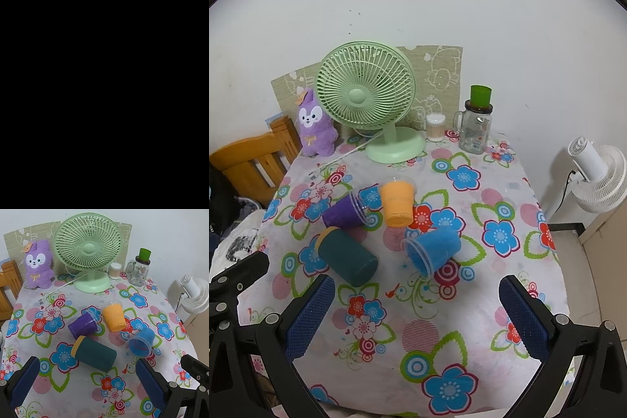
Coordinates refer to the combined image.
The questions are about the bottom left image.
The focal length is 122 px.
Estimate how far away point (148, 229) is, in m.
0.421
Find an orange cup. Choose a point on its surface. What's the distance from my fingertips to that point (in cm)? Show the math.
Where the fingertips would meet: pixel (87, 354), depth ≈ 13.1 cm
Orange cup: pixel (115, 317), depth ≈ 36.1 cm
Forward = object depth - fingertip depth = 36.1 - 13.1 = 23.0 cm
Right of the fingertips ≈ 8.4 cm
Down from the fingertips ≈ -5.3 cm
Total distance = sqrt(forward^2 + right^2 + down^2) = sqrt(23.0^2 + 8.4^2 + (-5.3)^2) = 25.1 cm
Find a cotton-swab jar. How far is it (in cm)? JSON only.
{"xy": [115, 270], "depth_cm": 53.9}
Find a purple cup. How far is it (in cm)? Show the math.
Pixel: (83, 324)
Edge pixels: (72, 334), (94, 319)
Size in the image = sqrt((94 - 72)^2 + (334 - 319)^2) = 27 px
Real size ≈ 7.3 cm
Depth = focal length * real size / size in the image = 122 * 7.3 / 27 = 33.0 cm
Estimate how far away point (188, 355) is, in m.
0.101
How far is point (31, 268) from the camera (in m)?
0.444
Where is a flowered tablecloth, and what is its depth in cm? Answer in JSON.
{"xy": [78, 402], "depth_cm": 26.3}
